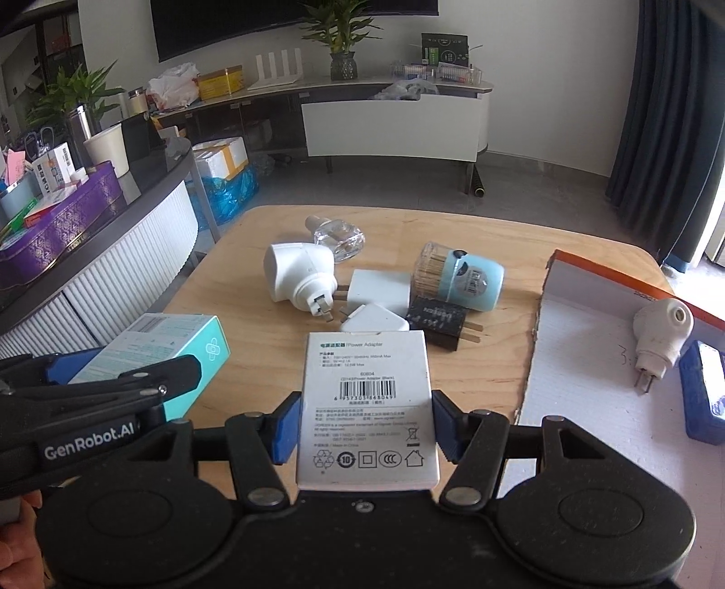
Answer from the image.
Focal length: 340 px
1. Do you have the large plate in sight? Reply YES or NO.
NO
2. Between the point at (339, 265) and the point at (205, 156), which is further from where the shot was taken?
The point at (205, 156), I'd say.
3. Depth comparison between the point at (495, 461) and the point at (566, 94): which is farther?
the point at (566, 94)
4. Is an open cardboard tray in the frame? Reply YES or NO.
YES
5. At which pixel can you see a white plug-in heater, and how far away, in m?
(297, 279), 0.263 m
